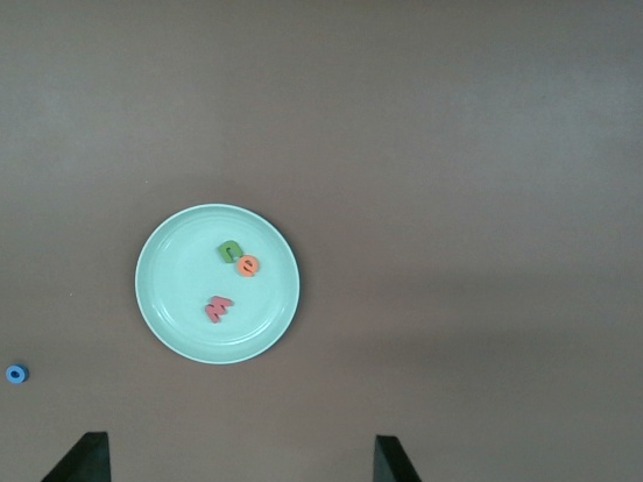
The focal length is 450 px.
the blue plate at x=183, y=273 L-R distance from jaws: left 100 millimetres
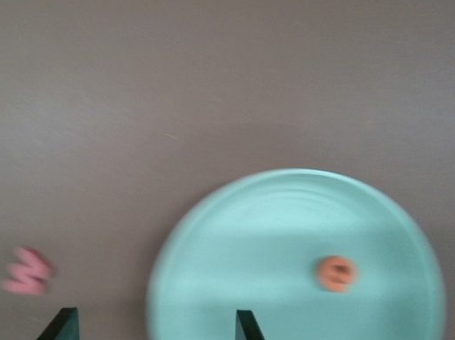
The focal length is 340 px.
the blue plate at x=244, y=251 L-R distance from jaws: right 58 millimetres
